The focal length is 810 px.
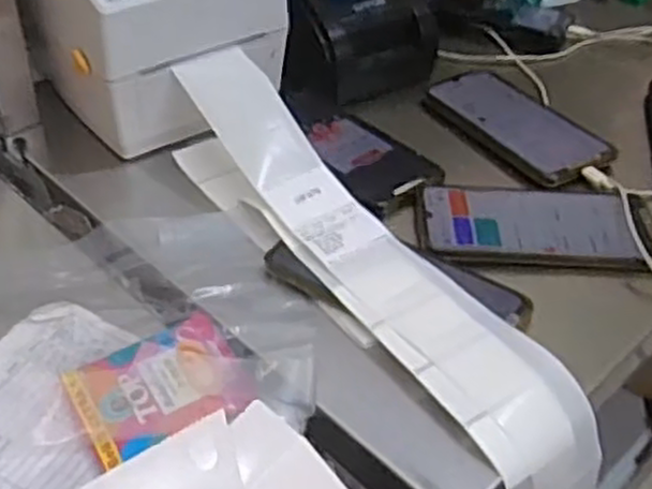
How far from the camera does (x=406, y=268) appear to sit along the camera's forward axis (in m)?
0.562

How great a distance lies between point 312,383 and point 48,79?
0.428 metres

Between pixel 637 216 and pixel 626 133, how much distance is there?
1.141ft

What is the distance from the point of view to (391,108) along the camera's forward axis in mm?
797

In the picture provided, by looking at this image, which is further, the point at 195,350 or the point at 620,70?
the point at 620,70

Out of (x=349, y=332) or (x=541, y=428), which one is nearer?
(x=541, y=428)

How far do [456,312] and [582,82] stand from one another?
0.533 m

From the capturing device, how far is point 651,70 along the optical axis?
89.5 cm

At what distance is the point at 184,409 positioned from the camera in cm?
49.0

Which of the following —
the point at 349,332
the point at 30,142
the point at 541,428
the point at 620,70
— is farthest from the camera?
the point at 620,70

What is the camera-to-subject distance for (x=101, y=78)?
0.618 metres

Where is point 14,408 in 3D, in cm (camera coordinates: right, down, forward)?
(-19.5, 10.2, 49.6)

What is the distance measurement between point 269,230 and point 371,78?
248 mm

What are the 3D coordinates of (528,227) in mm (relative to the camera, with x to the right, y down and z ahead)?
(148, -13, 605)

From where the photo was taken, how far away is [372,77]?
779 millimetres

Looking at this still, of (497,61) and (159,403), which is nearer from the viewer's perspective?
(159,403)

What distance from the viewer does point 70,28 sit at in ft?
2.058

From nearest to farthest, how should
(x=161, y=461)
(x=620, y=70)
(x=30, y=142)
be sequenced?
(x=161, y=461), (x=30, y=142), (x=620, y=70)

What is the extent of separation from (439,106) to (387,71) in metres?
0.076

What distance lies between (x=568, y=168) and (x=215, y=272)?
0.301m

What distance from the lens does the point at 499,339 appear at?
1.694 ft

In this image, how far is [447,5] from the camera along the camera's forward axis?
92.6 centimetres

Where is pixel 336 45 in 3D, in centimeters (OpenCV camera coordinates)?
(0.9, -18.5, 74.6)
